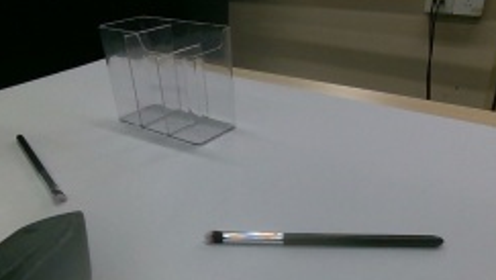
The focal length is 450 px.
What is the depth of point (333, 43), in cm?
162.7
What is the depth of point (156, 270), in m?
0.275
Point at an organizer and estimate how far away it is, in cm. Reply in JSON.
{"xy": [180, 80], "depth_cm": 39.6}
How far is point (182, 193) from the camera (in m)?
0.353
